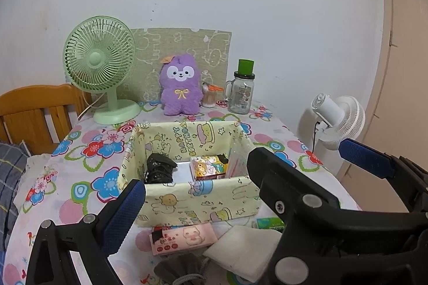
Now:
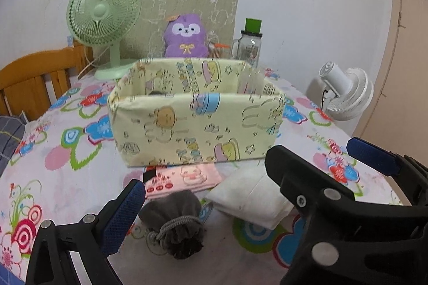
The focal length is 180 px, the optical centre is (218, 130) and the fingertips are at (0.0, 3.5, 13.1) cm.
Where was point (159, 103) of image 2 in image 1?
[163, 192]
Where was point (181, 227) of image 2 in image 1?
[187, 282]
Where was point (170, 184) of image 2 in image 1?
[175, 245]
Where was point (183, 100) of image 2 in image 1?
[183, 188]
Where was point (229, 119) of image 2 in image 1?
[222, 197]
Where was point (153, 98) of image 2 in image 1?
[158, 187]
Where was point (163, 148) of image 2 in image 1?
[167, 217]
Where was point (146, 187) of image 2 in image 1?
[156, 246]
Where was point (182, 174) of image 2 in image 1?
[184, 235]
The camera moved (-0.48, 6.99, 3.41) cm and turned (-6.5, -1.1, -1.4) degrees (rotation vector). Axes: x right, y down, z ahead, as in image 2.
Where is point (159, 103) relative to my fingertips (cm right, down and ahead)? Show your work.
Same point in image 1: (163, 192)
Lens distortion: too large to triangulate
Depth by eye ≈ 15.7 cm
Right of the camera ≈ -5.4 cm
Down from the camera ≈ -2.4 cm
From the fingertips = (right, down, depth) - fingertips = (-5.4, -2.4, 15.7) - (0.0, 3.5, 13.1) = (-5.4, -5.9, 2.6) cm
Between the fingers? no
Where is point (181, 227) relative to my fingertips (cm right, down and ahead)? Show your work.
Same point in image 1: (187, 282)
Lens distortion: too large to triangulate
Depth by eye ≈ 12.0 cm
Right of the camera ≈ -2.8 cm
Down from the camera ≈ 7.4 cm
From the fingertips = (right, down, depth) - fingertips = (-2.8, 7.4, 12.0) - (0.0, 3.5, 13.1) = (-2.8, 3.9, -1.1) cm
Between the fingers? no
